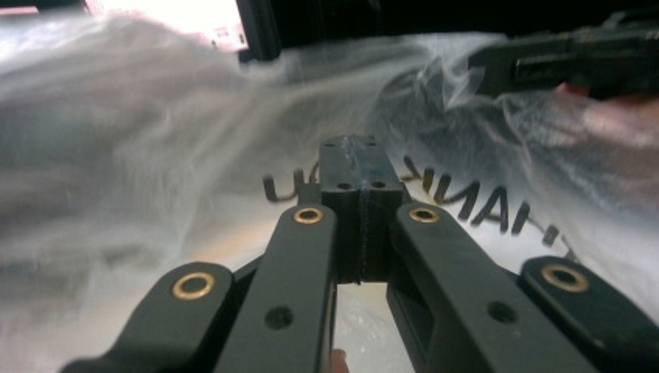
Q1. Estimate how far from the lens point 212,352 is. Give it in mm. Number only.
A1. 49

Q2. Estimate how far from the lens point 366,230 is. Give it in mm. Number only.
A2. 89

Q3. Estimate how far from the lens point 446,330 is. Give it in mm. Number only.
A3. 54

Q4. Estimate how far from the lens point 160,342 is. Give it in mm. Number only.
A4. 46

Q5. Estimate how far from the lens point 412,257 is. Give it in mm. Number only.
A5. 68

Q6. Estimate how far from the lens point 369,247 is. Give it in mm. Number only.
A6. 91

